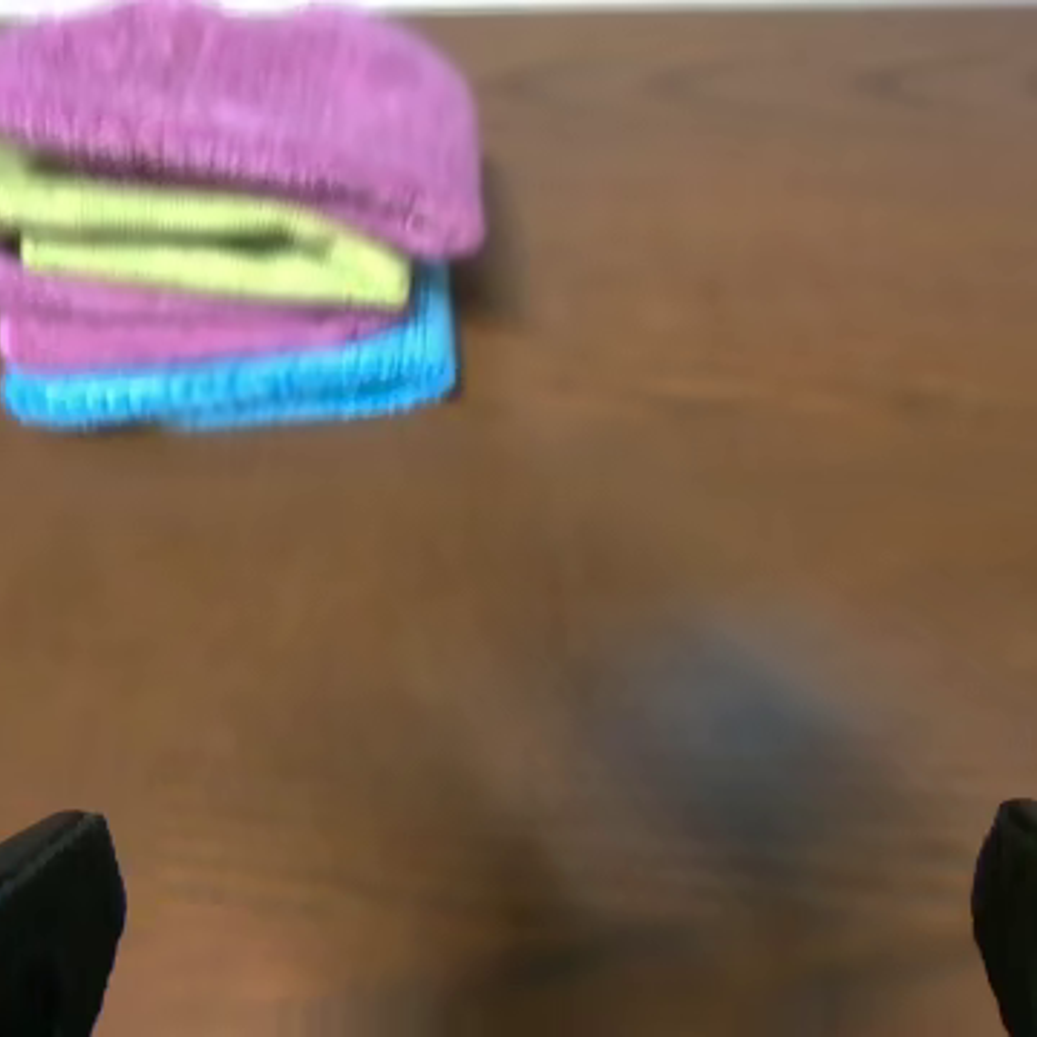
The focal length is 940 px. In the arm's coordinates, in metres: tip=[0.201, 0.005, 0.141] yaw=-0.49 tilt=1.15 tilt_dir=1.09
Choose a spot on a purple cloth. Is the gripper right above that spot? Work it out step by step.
Purple cloth: at (303, 105)
Where the gripper would land: below the image
Gap right in the image ~ -0.079 m
Gap up in the image ~ 0.271 m
Image right, in the arm's axes = (cos(yaw), sin(yaw)) = (cos(-0.49), sin(-0.49)) = (0.882, -0.471)
Image up, in the arm's axes = (-sin(yaw), cos(yaw)) = (0.471, 0.882)
Move = gap right * image right + gap up * image up = -0.079 * (0.882, -0.471) + 0.271 * (0.471, 0.882) = (0.058, 0.276) m
New position = tip + move = (0.201, 0.005) + (0.058, 0.276) = (0.259, 0.281) m
Distance to move = sqrt(0.058**2 + 0.276**2) = 0.282 m
Lined up (within 0.02 m)? 0.282 >= 0.02, so no
